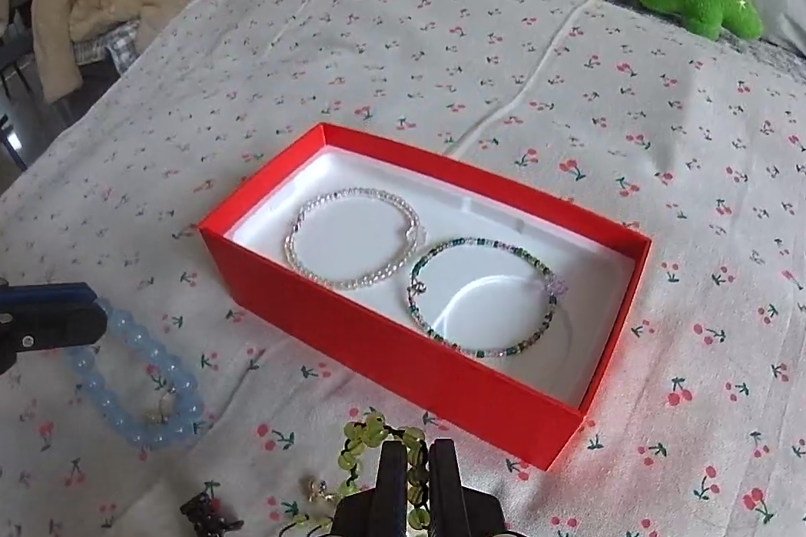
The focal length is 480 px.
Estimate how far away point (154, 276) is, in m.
0.248
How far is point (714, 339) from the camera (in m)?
0.209
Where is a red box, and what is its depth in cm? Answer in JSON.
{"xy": [492, 405], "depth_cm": 16.3}
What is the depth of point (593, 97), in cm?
31.9
